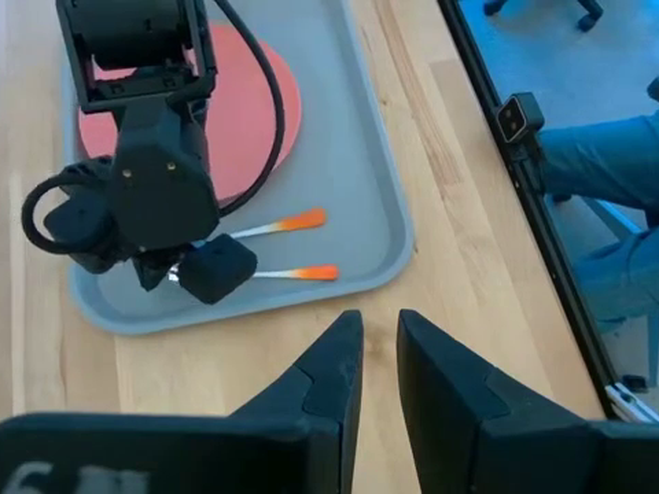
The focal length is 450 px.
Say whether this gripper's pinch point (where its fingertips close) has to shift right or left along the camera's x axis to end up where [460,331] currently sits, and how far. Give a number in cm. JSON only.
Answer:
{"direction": "right", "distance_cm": 13.0}

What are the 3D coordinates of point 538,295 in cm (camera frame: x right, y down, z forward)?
(23.9, 5.6, 50.0)

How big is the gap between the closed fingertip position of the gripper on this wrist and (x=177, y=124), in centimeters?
22.4

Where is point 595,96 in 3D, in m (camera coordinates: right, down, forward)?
(1.068, -0.605, 1.759)

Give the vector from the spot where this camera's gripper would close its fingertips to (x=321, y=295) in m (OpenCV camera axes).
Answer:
(-0.020, 0.031, 0.355)

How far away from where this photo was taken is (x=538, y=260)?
0.516 metres

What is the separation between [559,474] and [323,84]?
578mm

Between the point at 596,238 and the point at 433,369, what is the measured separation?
5.537 ft

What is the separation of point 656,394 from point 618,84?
4.025 feet

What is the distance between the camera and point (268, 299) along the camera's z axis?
1.495 ft

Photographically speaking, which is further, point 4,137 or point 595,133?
point 595,133

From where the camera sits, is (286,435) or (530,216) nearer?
(286,435)

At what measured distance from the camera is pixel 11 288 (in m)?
0.449

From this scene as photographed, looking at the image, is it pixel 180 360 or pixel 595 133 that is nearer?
pixel 180 360

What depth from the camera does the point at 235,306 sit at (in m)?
0.449

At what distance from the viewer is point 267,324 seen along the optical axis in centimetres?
46.1

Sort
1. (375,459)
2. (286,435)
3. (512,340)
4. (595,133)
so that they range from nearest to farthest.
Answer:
(286,435) < (375,459) < (512,340) < (595,133)

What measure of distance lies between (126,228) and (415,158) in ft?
1.209

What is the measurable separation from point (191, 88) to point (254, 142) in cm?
23.4

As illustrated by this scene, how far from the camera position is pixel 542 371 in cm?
47.0

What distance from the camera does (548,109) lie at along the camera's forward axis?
171.5 centimetres

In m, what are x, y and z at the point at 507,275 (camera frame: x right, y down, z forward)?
(0.204, 0.032, 0.506)

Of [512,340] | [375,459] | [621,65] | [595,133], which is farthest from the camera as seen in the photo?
[621,65]

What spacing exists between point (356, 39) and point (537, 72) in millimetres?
1509

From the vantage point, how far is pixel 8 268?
0.456 meters

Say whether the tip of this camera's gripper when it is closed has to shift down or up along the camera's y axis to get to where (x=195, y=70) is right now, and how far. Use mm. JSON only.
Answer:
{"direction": "up", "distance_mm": 137}

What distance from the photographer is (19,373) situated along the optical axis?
0.423 metres
